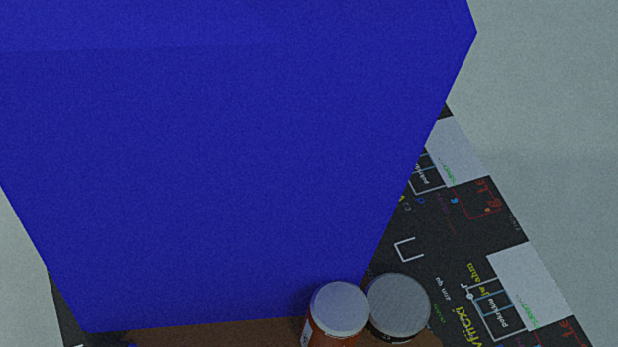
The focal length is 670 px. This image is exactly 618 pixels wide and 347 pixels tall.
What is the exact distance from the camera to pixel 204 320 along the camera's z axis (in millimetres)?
812

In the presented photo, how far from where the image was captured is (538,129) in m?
2.01

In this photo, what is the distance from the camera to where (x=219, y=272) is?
27.18 inches

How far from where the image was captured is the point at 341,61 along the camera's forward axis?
16.86 inches

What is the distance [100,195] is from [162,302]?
24.9 centimetres

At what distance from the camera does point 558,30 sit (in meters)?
2.24

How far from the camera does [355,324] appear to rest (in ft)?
2.35

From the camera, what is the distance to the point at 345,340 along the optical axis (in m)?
0.72

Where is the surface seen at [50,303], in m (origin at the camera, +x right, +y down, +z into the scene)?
(-0.619, 0.310, 1.564)

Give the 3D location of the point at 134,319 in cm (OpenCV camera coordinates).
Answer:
(-20.7, 17.3, 77.8)

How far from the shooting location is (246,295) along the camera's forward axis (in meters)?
0.76

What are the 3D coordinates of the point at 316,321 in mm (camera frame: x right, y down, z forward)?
(8, 160, 715)

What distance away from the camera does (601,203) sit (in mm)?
1894
